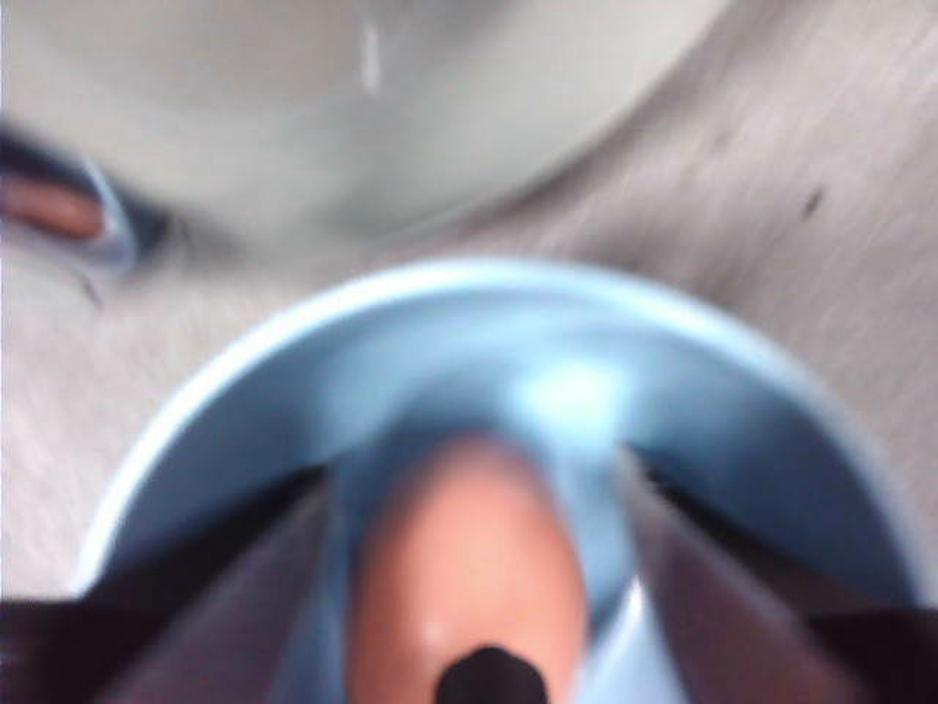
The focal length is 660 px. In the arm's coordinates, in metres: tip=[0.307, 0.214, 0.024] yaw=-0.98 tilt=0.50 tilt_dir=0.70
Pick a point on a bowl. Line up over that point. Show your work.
Bowl: at (236, 440)
Spot straight below the gripper: (480, 477)
Error right in the picture ≈ -0.037 m
Error up in the picture ≈ 0.007 m
Picture right, in the arm's axes = (cos(yaw), sin(yaw)) = (cos(-0.98), sin(-0.98)) = (0.557, -0.830)
Picture up, in the arm's axes = (-sin(yaw), cos(yaw)) = (0.830, 0.557)
Move = error right × picture right + error up × picture up = -0.037 × (0.557, -0.830) + 0.007 × (0.830, 0.557) = (-0.015, 0.035) m
New position = tip + move = (0.307, 0.214) + (-0.015, 0.035) = (0.292, 0.249) m
Distance to move = √((-0.015)² + 0.035²) = 0.038 m
Lined up before moving (within 0.02 m)? 0.038 ≥ 0.02, so no
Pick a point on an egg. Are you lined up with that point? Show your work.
Egg: at (466, 571)
Spot straight below the gripper: (480, 477)
Error right in the picture ≈ 0.000 m
Error up in the picture ≈ -0.013 m
Picture right, in the arm's axes = (cos(yaw), sin(yaw)) = (cos(-0.98), sin(-0.98)) = (0.557, -0.830)
Picture up, in the arm's axes = (-sin(yaw), cos(yaw)) = (0.830, 0.557)
Move = error right × picture right + error up × picture up = 0.000 × (0.557, -0.830) + (-0.013) × (0.830, 0.557) = (-0.011, -0.007) m
New position = tip + move = (0.307, 0.214) + (-0.011, -0.007) = (0.296, 0.207) m
Distance to move = √((-0.011)² + (-0.007)²) = 0.013 m
Lined up (within 0.02 m)? 0.013 < 0.02, so yes
